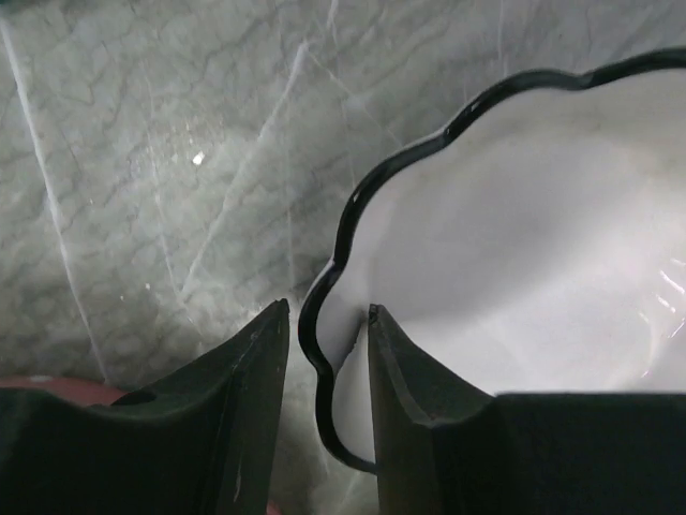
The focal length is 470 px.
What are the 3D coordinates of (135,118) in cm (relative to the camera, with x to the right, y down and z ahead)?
(-6.2, -4.1, 13.8)

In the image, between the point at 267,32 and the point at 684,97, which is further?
the point at 267,32

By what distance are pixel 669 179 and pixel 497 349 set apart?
73 mm

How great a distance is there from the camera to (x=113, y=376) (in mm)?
171

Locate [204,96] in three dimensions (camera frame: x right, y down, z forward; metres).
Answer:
(-0.041, -0.047, 0.136)

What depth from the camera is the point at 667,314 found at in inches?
6.04

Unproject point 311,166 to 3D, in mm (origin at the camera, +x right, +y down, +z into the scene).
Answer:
(-10, -28, 144)

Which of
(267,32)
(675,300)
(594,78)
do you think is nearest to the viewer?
(594,78)

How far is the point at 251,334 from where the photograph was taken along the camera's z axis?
11.2 cm

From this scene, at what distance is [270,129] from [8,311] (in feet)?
0.371

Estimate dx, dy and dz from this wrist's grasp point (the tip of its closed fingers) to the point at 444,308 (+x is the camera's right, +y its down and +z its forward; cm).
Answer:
(3.9, -0.1, 0.4)

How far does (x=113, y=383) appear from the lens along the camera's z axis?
0.565 feet

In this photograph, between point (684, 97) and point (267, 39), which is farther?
point (267, 39)

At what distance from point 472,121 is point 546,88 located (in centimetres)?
1.6

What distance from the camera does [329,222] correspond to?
5.94 inches

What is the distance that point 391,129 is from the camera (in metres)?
0.141

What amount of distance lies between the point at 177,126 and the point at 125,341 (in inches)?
3.12

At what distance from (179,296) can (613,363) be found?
0.504 ft

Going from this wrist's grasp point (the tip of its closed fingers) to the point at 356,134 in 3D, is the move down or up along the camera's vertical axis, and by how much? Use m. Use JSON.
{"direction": "up", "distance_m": 0.055}

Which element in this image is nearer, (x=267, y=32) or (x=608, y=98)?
(x=608, y=98)

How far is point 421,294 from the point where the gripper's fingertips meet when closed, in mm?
31

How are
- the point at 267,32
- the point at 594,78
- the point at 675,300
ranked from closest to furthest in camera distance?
the point at 594,78
the point at 267,32
the point at 675,300

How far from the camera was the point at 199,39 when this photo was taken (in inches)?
5.14

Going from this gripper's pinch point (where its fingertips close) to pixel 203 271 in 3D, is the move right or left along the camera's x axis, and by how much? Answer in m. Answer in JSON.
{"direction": "left", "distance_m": 0.042}

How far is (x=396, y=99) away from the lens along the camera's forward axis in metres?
0.137

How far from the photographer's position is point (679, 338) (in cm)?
15.4

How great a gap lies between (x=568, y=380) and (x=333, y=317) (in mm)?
100
